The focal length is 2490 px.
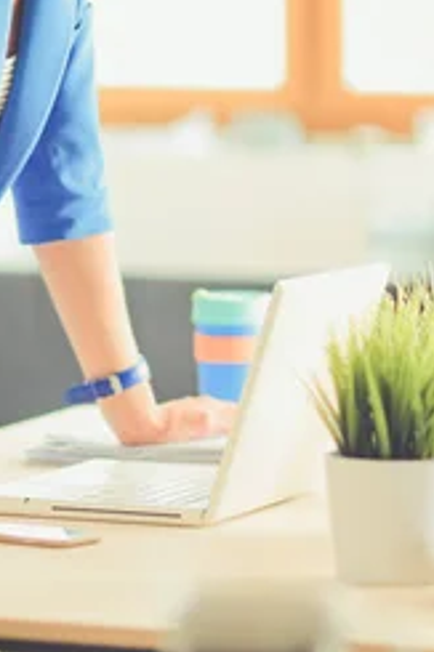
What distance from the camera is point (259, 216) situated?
210 inches

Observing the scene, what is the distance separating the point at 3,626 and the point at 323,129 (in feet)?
12.0

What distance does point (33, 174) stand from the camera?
2730 millimetres

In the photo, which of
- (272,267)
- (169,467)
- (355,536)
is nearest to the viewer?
(355,536)

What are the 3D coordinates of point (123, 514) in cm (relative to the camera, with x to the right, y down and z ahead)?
(-9, 18, 233)

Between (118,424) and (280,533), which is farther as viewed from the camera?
(118,424)

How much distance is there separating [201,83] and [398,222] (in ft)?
2.16

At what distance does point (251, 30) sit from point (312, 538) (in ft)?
11.2

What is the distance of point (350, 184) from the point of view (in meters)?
5.28

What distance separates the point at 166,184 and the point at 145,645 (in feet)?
11.7

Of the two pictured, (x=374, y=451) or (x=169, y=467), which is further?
(x=169, y=467)

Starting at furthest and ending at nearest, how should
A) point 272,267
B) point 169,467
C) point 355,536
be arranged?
1. point 272,267
2. point 169,467
3. point 355,536

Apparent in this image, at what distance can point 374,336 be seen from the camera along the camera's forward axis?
82.2 inches

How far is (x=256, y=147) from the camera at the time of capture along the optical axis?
5.42 metres

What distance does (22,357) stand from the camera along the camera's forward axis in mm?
4476

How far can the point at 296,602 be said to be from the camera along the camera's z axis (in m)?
1.26

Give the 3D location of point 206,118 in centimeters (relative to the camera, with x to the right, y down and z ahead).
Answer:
(-2, -47, 559)

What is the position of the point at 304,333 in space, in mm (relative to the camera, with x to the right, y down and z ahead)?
(82, 7, 2316)

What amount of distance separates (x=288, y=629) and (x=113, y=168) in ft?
13.9

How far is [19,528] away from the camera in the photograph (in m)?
2.26

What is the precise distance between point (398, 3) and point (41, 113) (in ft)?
9.74

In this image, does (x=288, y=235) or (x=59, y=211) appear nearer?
(x=59, y=211)

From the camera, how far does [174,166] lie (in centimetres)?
540
